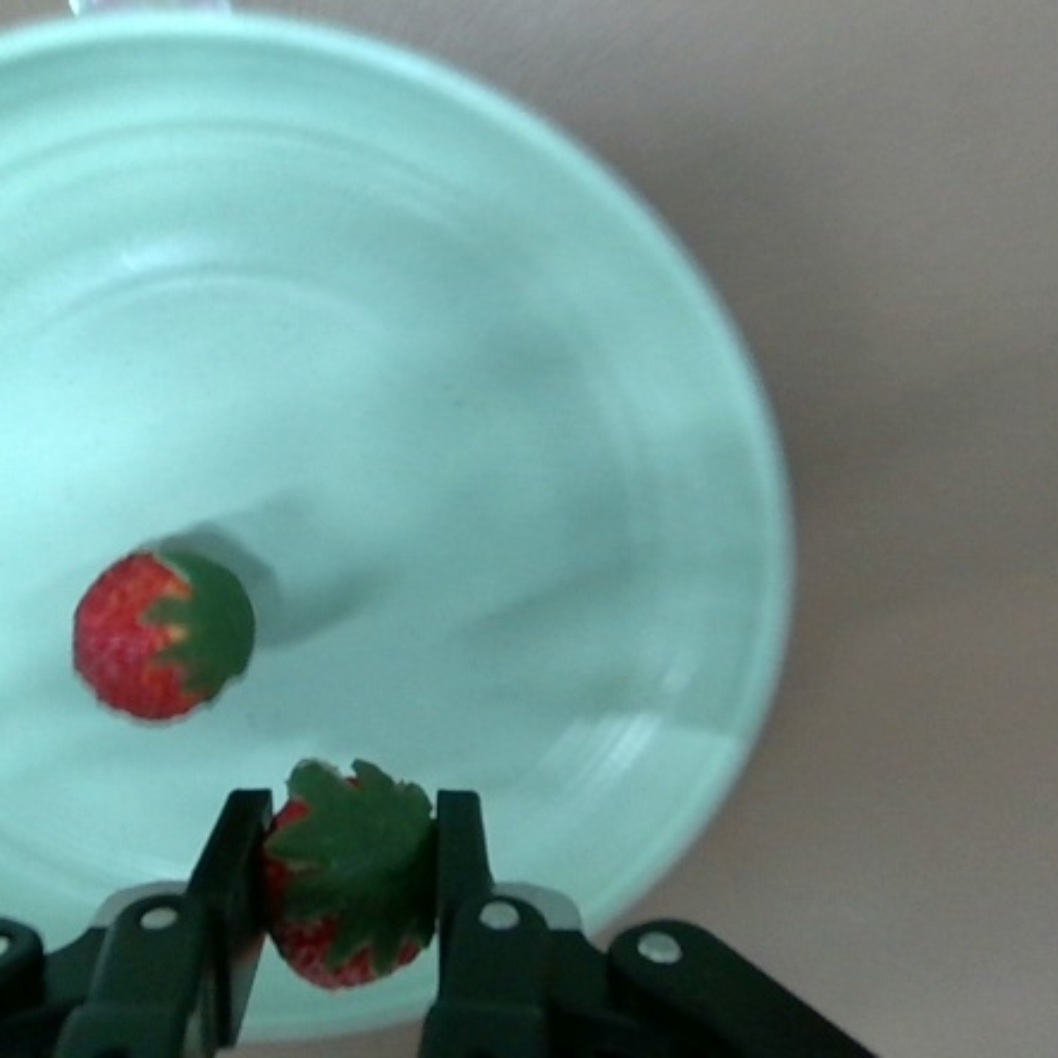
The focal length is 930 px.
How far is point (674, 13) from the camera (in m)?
0.153
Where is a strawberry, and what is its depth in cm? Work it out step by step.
Position in the image: (342, 865)
Edge pixels: (348, 770), (348, 987)
Span in the image = 987 - 770 = 217 px
Actual span ≈ 3.1 cm
Distance from the camera = focal length · actual span / span in the image = 930 · 3.1 / 217 = 13.3 cm
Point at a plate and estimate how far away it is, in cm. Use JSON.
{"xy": [643, 342], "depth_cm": 15.5}
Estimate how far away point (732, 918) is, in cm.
22.3
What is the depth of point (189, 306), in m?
0.163
